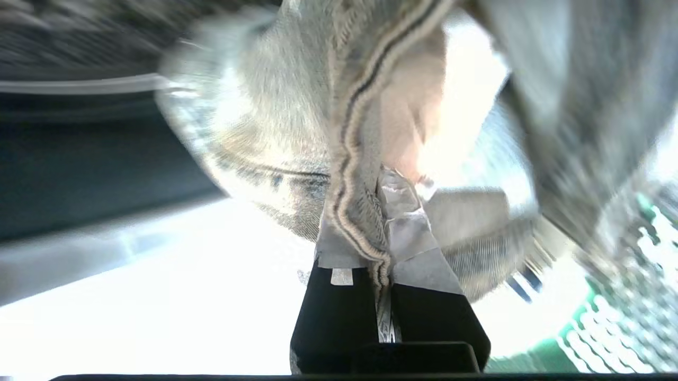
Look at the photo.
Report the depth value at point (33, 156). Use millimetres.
About 196 millimeters.
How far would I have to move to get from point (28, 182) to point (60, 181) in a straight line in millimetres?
My estimate is 14 millimeters.
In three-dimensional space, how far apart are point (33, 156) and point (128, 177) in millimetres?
My estimate is 49 millimeters.
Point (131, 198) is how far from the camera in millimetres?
Approximately 223 millimeters.
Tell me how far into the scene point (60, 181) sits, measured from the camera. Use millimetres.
Roughly 201 millimeters.
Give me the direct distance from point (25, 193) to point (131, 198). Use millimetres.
It's about 52 millimeters.
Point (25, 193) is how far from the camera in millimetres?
191 millimeters or so.
